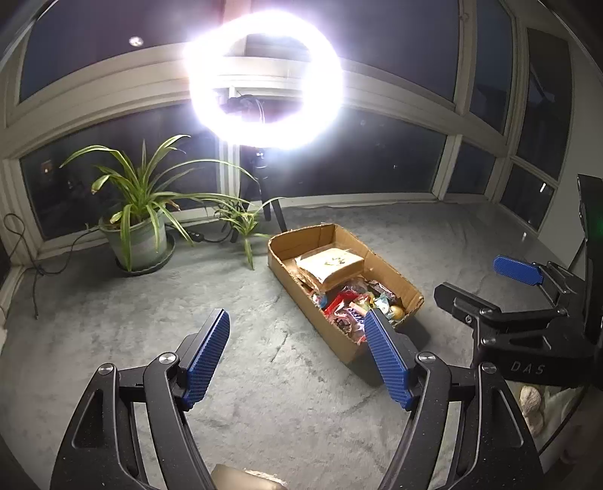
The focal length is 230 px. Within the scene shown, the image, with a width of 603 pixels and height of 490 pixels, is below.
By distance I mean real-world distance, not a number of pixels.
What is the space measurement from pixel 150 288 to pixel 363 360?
39.7 centimetres

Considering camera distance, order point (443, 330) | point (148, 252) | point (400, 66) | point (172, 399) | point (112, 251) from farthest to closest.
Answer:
point (400, 66) → point (112, 251) → point (148, 252) → point (443, 330) → point (172, 399)

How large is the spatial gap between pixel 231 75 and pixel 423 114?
24.14 inches

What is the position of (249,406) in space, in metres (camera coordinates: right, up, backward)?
(-0.061, -0.199, -0.243)

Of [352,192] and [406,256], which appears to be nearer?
[406,256]

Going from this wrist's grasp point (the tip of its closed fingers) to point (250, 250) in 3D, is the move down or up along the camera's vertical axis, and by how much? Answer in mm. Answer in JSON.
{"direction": "up", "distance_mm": 35}

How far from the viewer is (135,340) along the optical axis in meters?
0.29

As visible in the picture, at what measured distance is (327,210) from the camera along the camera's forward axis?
0.69m

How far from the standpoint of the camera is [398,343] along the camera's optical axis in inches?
3.47

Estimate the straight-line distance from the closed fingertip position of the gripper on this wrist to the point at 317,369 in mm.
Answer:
215

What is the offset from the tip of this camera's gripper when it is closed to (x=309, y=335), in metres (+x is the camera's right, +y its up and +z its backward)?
(0.018, -0.097, -0.213)

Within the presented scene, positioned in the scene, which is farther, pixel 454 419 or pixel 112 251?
pixel 112 251

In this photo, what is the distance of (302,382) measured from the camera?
28.0 centimetres

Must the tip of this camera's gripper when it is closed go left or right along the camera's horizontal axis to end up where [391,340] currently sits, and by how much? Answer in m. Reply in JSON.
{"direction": "right", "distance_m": 0.041}

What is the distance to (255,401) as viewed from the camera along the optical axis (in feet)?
0.82

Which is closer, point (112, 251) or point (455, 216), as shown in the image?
point (112, 251)

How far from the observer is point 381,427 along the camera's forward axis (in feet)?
0.73

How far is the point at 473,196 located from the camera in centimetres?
108.4

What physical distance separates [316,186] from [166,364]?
2.242ft

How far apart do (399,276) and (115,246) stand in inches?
21.35

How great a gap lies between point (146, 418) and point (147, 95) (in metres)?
0.57

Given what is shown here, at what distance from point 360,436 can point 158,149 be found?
1.714ft

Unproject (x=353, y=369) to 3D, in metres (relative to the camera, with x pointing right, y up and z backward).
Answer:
(0.081, -0.173, -0.298)

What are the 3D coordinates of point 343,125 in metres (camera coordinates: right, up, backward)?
(0.136, 0.368, -0.602)

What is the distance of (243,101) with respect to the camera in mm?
371

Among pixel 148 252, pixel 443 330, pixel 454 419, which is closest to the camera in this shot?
pixel 454 419

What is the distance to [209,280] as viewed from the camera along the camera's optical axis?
417 millimetres
